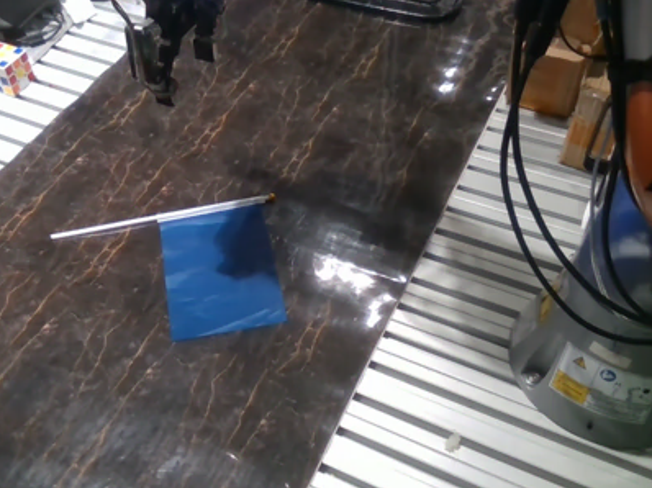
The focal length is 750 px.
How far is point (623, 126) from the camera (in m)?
0.515
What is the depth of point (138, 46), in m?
0.721
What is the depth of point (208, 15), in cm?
79.0
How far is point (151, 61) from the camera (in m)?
0.729
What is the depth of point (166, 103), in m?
0.793
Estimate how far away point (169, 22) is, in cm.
73.8
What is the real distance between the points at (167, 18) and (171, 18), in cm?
0.6
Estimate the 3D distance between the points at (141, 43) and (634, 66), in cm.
43.3
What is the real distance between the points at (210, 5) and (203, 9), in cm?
4.8
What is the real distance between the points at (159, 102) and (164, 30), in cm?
8.0
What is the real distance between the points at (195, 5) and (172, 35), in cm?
4.0
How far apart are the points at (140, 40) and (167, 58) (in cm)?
4.6
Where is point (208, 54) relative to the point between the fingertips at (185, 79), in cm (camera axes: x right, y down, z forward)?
2.3, -3.1, 1.8
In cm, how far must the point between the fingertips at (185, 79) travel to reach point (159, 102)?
5.5
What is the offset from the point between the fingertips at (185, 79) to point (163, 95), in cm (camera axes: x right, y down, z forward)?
-1.8, 2.6, -4.5
